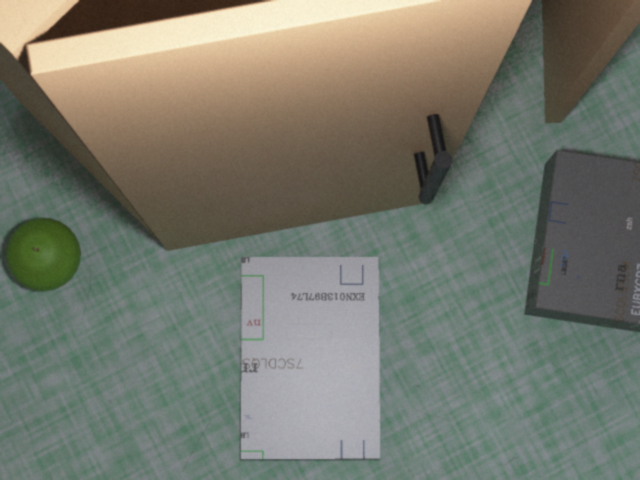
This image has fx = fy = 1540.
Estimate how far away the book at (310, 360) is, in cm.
130.2
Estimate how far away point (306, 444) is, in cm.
129.2
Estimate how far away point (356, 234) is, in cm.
133.0
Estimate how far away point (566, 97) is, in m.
1.24
